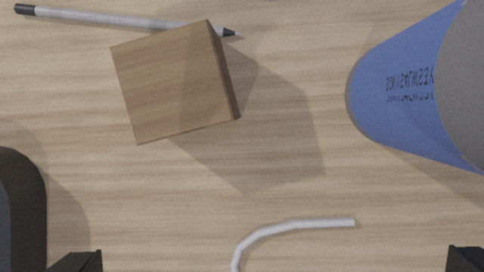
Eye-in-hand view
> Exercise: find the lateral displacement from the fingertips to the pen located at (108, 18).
9.3 centimetres to the left.
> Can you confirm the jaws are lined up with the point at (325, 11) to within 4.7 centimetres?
No.
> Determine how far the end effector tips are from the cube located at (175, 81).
10.6 centimetres.
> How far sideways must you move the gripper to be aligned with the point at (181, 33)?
3.9 centimetres to the left.
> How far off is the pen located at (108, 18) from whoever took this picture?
21.8 centimetres.
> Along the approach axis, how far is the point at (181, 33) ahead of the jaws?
8.4 centimetres.
